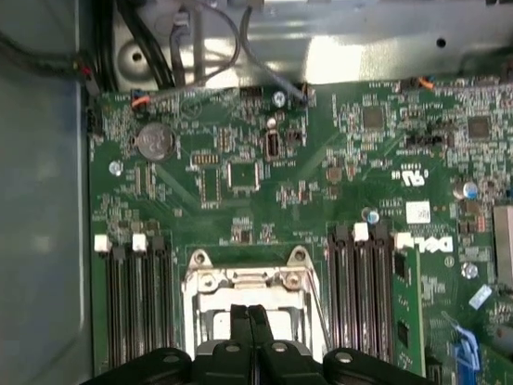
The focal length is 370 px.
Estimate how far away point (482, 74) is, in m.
0.218
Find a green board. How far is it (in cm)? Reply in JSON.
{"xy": [389, 150], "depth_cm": 20.5}
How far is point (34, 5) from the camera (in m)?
0.164
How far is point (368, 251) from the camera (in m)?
0.198
